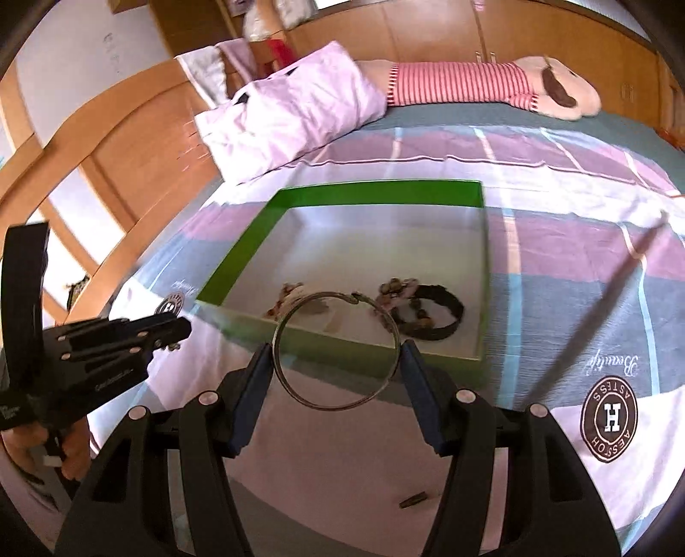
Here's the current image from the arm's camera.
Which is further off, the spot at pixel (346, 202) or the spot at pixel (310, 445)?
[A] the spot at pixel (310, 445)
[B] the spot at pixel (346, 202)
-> [B] the spot at pixel (346, 202)
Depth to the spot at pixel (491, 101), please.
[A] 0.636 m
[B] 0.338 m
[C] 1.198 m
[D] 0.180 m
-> [A] 0.636 m
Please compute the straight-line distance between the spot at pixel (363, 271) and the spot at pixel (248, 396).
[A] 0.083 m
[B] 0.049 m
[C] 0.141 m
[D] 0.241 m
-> [D] 0.241 m
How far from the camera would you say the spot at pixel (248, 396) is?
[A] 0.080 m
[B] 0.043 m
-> [A] 0.080 m
